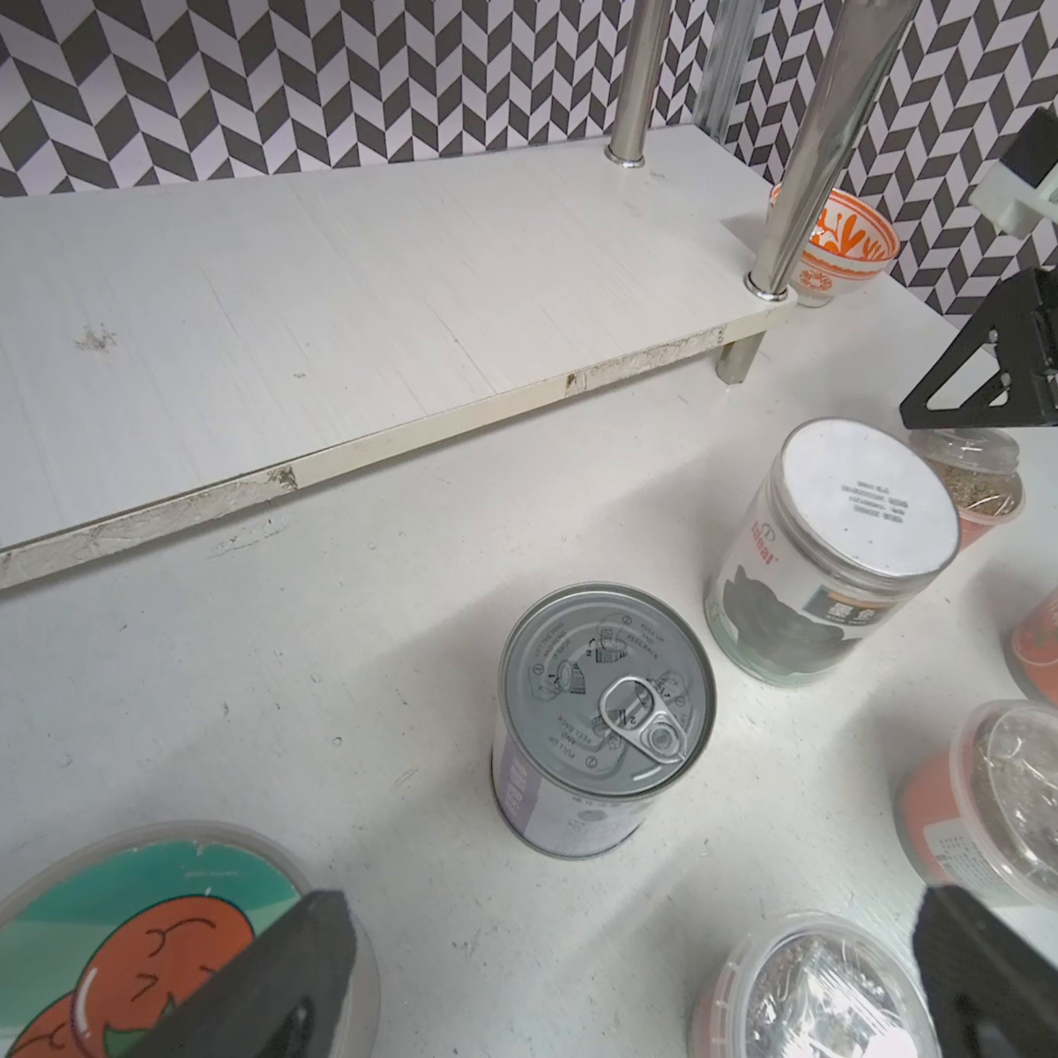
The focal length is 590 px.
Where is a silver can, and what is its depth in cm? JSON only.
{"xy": [601, 724], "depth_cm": 19.2}
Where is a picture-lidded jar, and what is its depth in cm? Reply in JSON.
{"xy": [138, 944], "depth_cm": 13.4}
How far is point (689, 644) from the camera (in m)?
0.214
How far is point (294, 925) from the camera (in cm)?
8.1
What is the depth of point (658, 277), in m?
0.368
